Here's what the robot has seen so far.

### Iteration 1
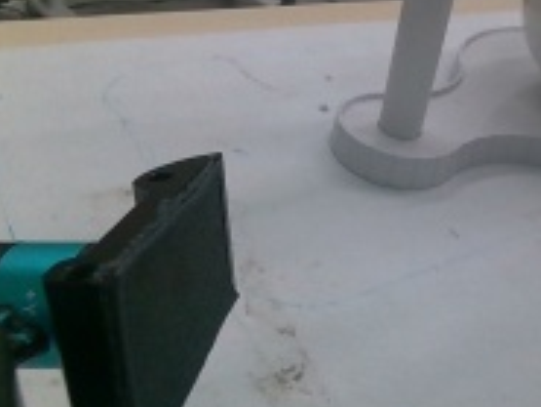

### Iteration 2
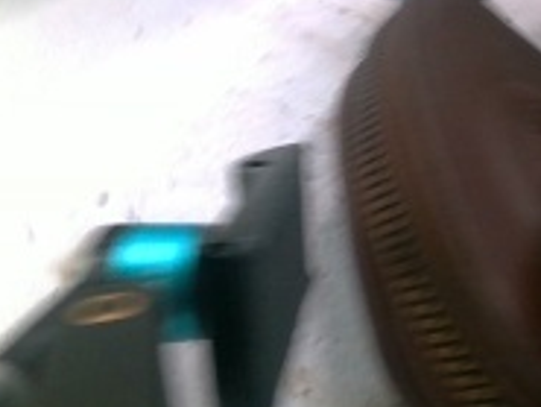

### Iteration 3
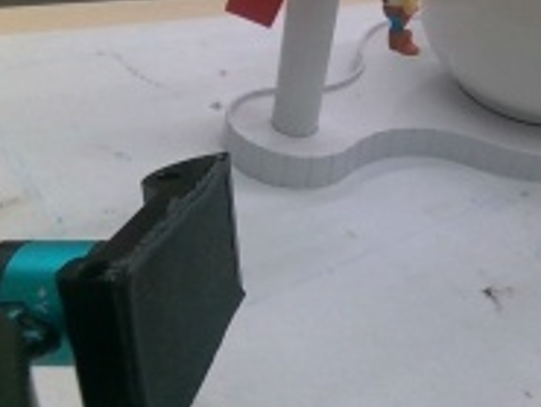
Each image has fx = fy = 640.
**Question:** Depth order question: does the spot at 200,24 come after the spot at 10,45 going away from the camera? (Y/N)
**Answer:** Y

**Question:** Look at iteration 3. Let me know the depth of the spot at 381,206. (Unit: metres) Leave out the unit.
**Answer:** 0.26

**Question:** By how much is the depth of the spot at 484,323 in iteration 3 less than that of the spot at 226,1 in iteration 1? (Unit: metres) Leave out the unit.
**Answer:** 1.89

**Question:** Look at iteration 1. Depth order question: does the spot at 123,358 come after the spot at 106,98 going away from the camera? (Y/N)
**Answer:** N

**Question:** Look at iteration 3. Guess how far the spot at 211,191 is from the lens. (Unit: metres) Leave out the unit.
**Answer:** 0.09

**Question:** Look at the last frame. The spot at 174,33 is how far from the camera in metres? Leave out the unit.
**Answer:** 0.37

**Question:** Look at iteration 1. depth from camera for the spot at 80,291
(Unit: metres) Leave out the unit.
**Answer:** 0.07

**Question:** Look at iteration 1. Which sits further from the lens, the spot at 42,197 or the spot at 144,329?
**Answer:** spot at 42,197

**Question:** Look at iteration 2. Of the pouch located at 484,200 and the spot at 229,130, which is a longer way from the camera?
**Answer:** spot at 229,130

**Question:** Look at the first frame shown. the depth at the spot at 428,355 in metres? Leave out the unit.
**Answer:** 0.19

